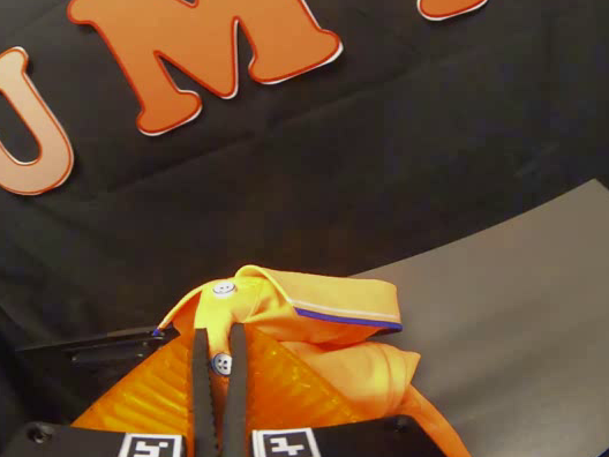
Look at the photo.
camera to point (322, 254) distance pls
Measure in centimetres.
84.9 centimetres
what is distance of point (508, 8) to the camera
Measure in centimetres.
55.4 centimetres
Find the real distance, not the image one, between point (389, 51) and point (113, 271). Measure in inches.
32.2 inches
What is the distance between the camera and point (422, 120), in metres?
0.678 metres
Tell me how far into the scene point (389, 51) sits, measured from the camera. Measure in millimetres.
589 millimetres
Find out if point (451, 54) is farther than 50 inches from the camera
nope
